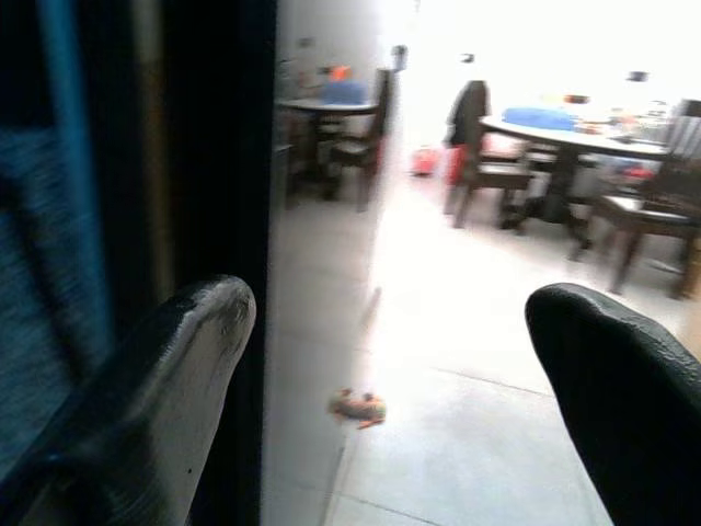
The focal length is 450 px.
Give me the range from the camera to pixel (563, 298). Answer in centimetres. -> Pixel (563, 298) sits 9.0 cm from the camera.
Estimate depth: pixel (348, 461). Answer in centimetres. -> The distance from the camera to pixel (348, 461) is 106.0 cm.
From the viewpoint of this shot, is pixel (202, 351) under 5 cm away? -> no
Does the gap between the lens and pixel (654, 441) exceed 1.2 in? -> yes
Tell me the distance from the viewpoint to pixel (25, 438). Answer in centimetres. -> The distance from the camera to pixel (25, 438) is 24.5 cm.
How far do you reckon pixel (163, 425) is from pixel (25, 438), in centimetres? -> The vector from pixel (163, 425) to pixel (25, 438) has a length of 25.0 cm.
